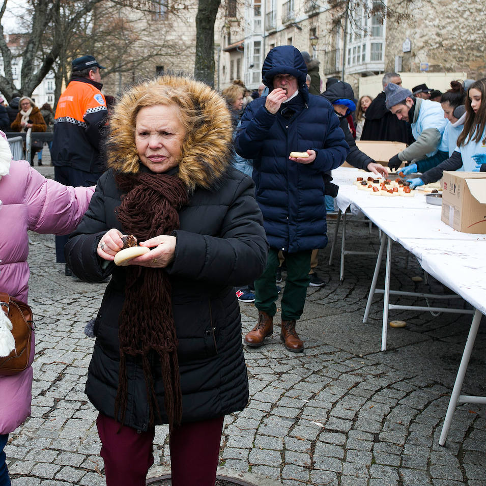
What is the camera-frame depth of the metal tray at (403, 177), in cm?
702.5
